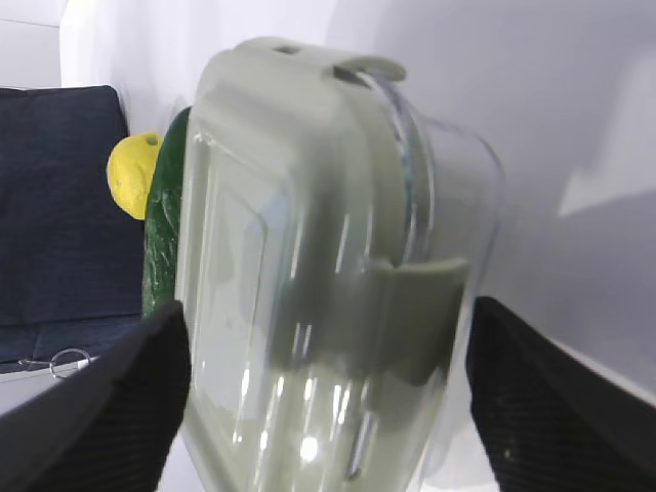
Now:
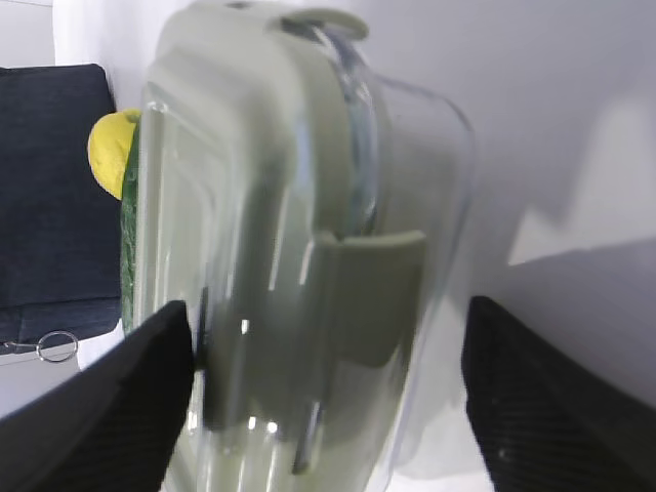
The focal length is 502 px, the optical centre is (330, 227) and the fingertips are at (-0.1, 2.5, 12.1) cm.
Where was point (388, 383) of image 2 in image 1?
[430, 396]
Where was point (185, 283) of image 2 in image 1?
[231, 303]
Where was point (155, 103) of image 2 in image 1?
[201, 135]
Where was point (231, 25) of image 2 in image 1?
[282, 69]
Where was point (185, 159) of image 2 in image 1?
[232, 187]
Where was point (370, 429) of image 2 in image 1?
[412, 440]
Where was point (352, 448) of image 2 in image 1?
[396, 457]
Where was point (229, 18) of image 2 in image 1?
[279, 63]
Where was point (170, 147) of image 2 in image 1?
[216, 176]
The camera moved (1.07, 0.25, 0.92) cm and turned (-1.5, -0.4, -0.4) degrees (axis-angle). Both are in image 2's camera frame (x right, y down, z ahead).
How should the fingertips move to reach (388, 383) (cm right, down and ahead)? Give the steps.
Same point in image 1: (430, 396)
Lens distortion: small
With the camera's turn undone = (430, 396) rotated by (1.5, 0.4, 0.4) degrees = (432, 382)
Disparity in x = 432 − 388 = 44 px
Pixels from centre = 432 − 330 = 102 px
Depth = (focal length × move right − pixels from centre × move ahead) ÷ disparity = (502 × 1.07 − 102 × 0.92) ÷ 44 = (537.14 − 93.84) ÷ 44 = 443.3 ÷ 44 = 10.1 cm
Right of the camera = (x − centre x) × depth ÷ focal length = (388 − 330) × 10.1 ÷ 502 = 1.2 cm
Down from the camera = (y − centre y) × depth ÷ focal length = (383 − 227) × 10.1 ÷ 502 = 3.1 cm
Offset = (right, down, depth) − fingertips = (1.2, 3.1, 10.1) − (-0.1, 2.5, 12.1) = (1.3, 0.6, -2.0) cm
Between the fingers? yes
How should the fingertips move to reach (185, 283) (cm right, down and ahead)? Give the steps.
Same point in image 1: (231, 303)
Lens distortion: small
With the camera's turn undone = (231, 303) rotated by (1.5, 0.4, 0.4) degrees = (235, 289)
Disparity in x = 235 − 185 = 50 px
Pixels from centre = 235 − 330 = -95 px
Depth = (focal length × move right − pixels from centre × move ahead) ÷ disparity = (502 × 1.07 − (-95) × 0.92) ÷ 50 = (537.14 − (-87.4)) ÷ 50 = 624.54 ÷ 50 = 12.5 cm
Right of the camera = (x − centre x) × depth ÷ focal length = (185 − 330) × 12.5 ÷ 502 = -3.6 cm
Down from the camera = (y − centre y) × depth ÷ focal length = (283 − 227) × 12.5 ÷ 502 = 1.4 cm
Offset = (right, down, depth) − fingertips = (-3.6, 1.4, 12.5) − (-0.1, 2.5, 12.1) = (-3.5, -1.1, 0.4) cm
Between the fingers? maybe
